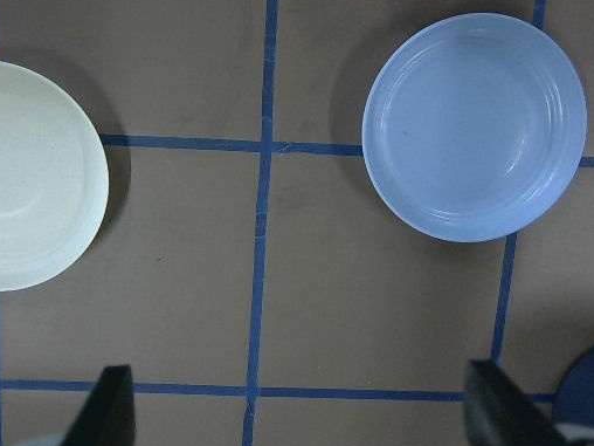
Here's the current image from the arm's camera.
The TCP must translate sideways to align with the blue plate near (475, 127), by 0.187 m to the right.
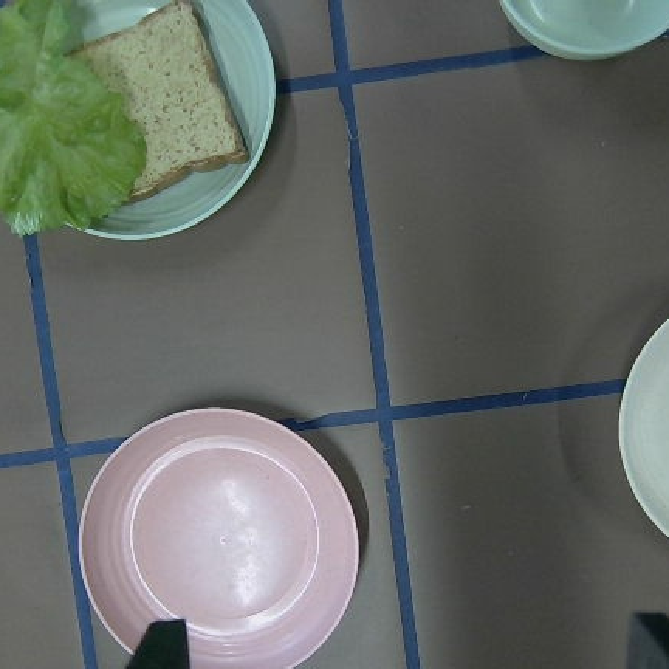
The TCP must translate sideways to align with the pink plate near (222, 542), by 0.108 m to the left.
